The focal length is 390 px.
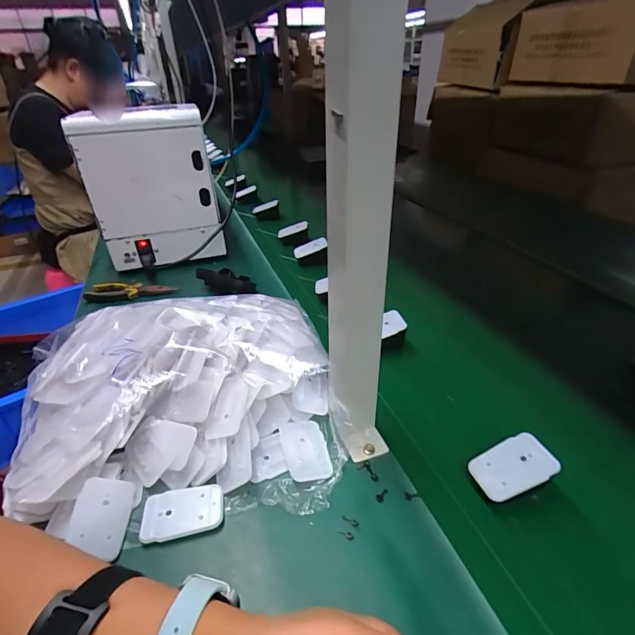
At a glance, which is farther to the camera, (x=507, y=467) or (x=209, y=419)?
(x=209, y=419)

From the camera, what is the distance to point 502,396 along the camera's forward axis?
1.480 feet

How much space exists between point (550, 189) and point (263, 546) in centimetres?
159.0

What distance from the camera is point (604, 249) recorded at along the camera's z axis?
115.1cm

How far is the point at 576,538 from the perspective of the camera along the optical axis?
33.8 cm

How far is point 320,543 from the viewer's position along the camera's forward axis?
322 millimetres

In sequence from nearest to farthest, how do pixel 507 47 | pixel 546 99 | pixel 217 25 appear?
pixel 217 25
pixel 546 99
pixel 507 47

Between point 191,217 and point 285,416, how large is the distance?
51.6 centimetres

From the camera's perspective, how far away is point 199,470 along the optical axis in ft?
1.216

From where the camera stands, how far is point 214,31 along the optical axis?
1.105 meters

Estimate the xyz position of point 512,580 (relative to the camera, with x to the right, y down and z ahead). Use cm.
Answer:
(15.4, 20.8, 30.6)

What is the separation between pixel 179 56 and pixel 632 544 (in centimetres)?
285.3

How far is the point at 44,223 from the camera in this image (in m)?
1.333

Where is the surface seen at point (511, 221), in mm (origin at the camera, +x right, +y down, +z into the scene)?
(772, -381, 1538)

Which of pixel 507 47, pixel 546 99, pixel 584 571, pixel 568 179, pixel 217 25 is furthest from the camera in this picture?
pixel 507 47

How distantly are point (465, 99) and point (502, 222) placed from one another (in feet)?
1.903

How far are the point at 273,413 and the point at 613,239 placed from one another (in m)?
1.227

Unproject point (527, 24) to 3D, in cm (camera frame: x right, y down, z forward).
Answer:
(73.0, -101.9, 134.6)

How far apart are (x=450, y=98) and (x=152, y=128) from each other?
1601mm

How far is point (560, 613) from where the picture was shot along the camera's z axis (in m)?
0.295

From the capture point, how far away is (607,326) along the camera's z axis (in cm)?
63.4

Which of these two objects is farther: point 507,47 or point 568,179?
point 507,47

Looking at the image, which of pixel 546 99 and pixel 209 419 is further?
pixel 546 99
